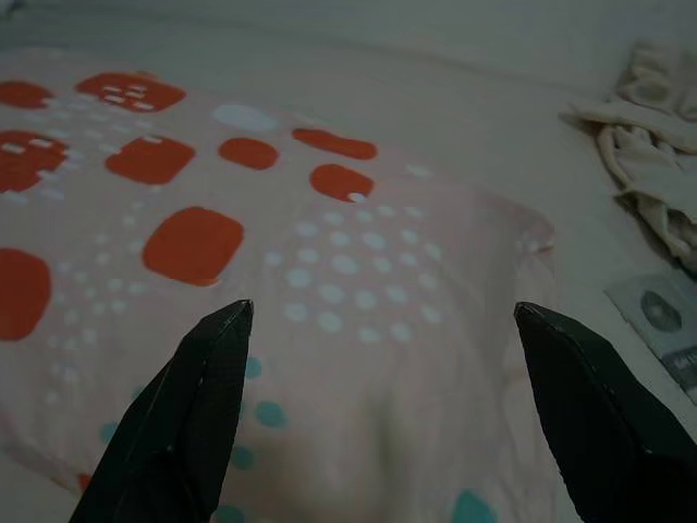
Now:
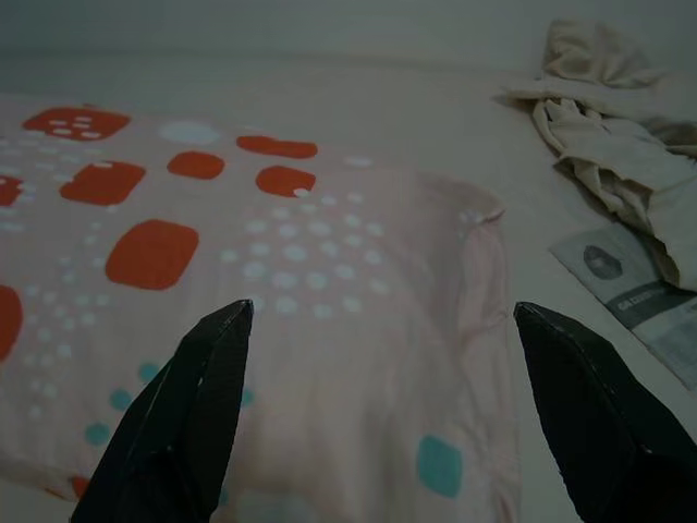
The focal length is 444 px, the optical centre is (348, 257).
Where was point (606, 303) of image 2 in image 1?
[661, 357]
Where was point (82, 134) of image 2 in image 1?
[134, 104]
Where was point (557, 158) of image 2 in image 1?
[619, 190]
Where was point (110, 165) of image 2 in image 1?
[159, 141]
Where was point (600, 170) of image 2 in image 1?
[669, 210]
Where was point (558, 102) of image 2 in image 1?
[628, 130]
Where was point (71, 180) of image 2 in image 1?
[118, 152]
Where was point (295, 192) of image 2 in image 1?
[351, 196]
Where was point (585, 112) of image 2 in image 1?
[657, 144]
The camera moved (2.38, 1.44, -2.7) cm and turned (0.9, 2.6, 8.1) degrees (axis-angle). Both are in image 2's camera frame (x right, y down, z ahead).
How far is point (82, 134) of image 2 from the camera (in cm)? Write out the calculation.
Same point in image 1: (134, 104)
Lens distortion: small
With the camera's turn undone = (134, 104) rotated by (-0.9, -2.6, -8.1) degrees = (90, 142)
Parallax in x = 90 - 82 = 8 px, too small to triangulate
Estimated depth ~ 40.0 cm
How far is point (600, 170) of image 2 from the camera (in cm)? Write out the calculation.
Same point in image 1: (669, 210)
Lens distortion: small
With the camera's turn undone = (669, 210) rotated by (-0.9, -2.6, -8.1) degrees = (630, 176)
Parallax in x = 630 - 600 = 30 px
Pixels from centre = 630 - 348 = 282 px
Depth = (focal length * move right - pixels from centre * move ahead) / parallax = (444 * 2.38 - 282 * (-2.7)) / 30 = (1056.72 - (-761.4)) / 30 = 1818.12 / 30 = 60.6 cm
